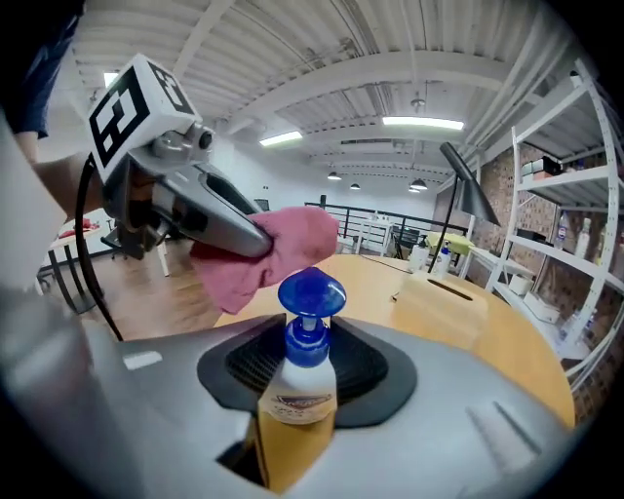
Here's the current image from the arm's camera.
### Is it the spot at 301,212 or the spot at 269,146 that's farther from the camera? Answer in a sentence.
Checking the spot at 301,212 against the spot at 269,146, the farther from the camera turns out to be the spot at 269,146.

### How far away from the viewer does the spot at 320,136 sit (m)? Answer in a sentence.
The spot at 320,136 is at a depth of 3.39 metres.

### The spot at 241,283 or the spot at 397,162, which one's closer? Answer in a sentence.
The nearer to the camera, of the spot at 397,162 and the spot at 241,283, is the spot at 241,283.

### Between the spot at 345,114 and the spot at 265,161, which is at greater depth? Answer in a sentence.
Depth comparison of the spot at 345,114 and the spot at 265,161: the farther is the spot at 265,161.

### Any idea how far the spot at 241,283 is from the spot at 301,212 (m)? Answer in a sentence.
distance from the spot at 241,283 to the spot at 301,212 is roughly 0.08 metres

### Tell me the distance between the spot at 265,161 and the spot at 397,162. Use m. Answer in a sentence.
In the real scene, the spot at 265,161 and the spot at 397,162 are separated by 4.06 metres, point to point.

### I want to know how far the spot at 269,146 is from the spot at 320,136. Use m. Answer in a sentence.
The distance from the spot at 269,146 to the spot at 320,136 is 1.65 metres.

